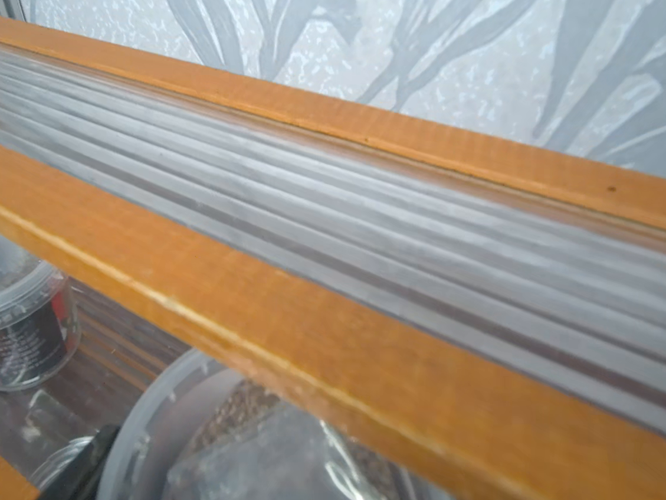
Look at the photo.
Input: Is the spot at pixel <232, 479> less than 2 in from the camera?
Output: no
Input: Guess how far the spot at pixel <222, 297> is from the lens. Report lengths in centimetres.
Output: 7.6 cm
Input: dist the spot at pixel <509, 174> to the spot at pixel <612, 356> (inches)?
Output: 2.2 in
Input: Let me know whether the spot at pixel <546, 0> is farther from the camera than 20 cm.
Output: yes
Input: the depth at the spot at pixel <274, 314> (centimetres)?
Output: 7.5 cm
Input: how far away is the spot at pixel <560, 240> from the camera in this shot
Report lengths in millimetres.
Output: 110 mm
